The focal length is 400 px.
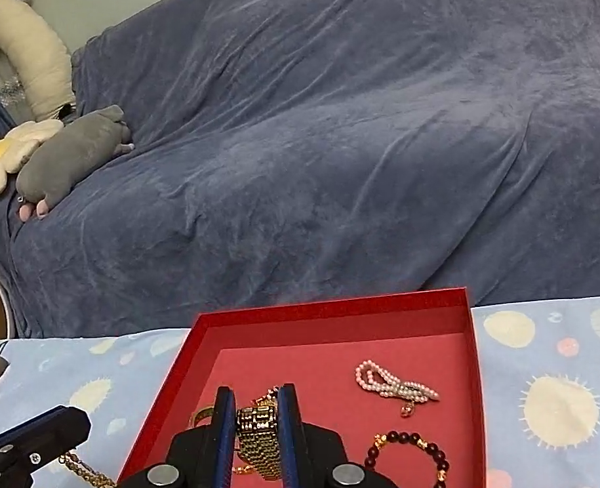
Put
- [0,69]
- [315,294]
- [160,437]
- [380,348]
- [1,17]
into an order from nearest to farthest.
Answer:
[160,437], [380,348], [315,294], [1,17], [0,69]

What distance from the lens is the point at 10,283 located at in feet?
3.437

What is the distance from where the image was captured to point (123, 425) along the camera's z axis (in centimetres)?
32.9

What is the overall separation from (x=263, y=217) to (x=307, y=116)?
0.944 feet

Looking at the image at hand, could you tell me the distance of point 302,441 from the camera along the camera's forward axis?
0.087 meters

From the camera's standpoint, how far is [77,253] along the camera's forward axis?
0.950 meters

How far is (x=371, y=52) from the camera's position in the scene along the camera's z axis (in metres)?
0.974

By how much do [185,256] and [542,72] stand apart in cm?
95.3

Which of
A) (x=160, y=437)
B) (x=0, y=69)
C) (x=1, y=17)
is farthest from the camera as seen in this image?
(x=0, y=69)

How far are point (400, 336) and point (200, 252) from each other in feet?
2.049

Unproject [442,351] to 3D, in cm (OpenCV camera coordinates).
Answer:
(11.8, 8.3, 30.5)

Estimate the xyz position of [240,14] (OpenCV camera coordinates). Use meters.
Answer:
(-0.161, -0.712, 1.092)

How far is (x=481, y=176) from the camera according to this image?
67.1cm

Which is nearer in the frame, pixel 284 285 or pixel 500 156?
pixel 500 156

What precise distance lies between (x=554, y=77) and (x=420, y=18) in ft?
1.263

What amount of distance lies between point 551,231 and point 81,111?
5.301ft

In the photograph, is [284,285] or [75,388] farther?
[284,285]

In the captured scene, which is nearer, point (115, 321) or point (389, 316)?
point (389, 316)

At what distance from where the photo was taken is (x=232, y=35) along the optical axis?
1.092 metres

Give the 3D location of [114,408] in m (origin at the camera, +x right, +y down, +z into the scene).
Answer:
(-0.185, 0.163, 0.351)

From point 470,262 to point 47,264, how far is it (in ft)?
3.516

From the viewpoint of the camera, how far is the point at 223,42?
110.9cm

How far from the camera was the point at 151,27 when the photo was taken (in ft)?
4.136
